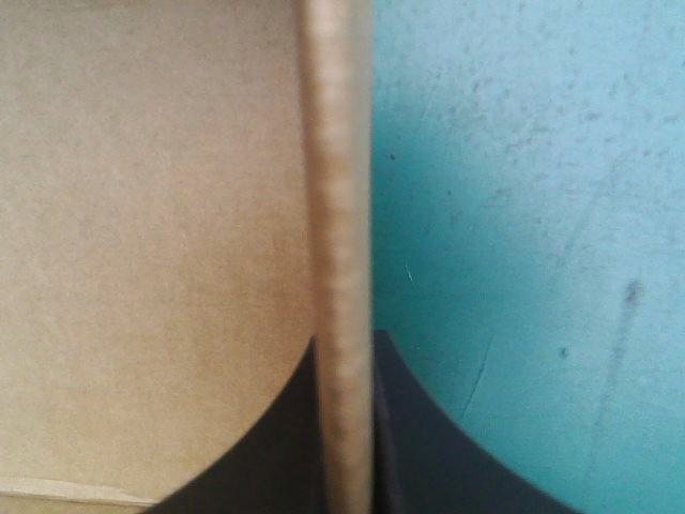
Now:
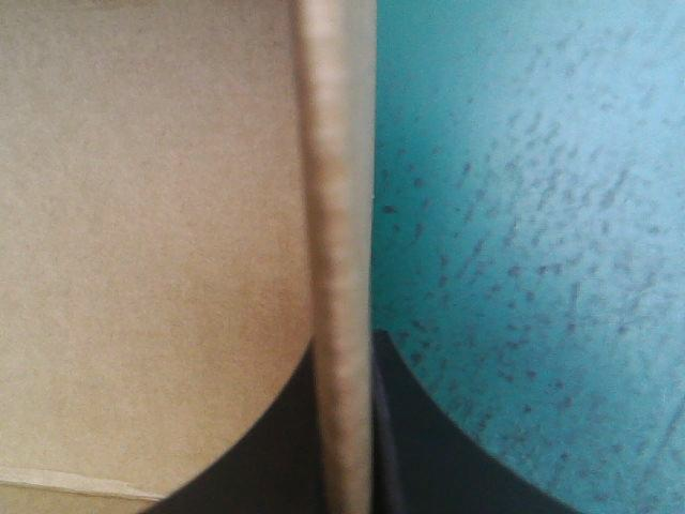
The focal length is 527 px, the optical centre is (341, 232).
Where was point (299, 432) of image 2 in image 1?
on the gripper
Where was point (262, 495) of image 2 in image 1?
on the gripper
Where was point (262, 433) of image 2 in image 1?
on the gripper
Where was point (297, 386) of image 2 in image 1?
on the gripper
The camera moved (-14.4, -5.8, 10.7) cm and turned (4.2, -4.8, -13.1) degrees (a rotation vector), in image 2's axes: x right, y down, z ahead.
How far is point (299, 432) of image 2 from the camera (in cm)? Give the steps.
Match in image 1: it moves with the camera, so can't triangulate
Estimated depth ≈ 7.9 cm
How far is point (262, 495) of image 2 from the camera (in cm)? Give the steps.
Match in image 1: it moves with the camera, so can't triangulate
Estimated depth ≈ 6.2 cm
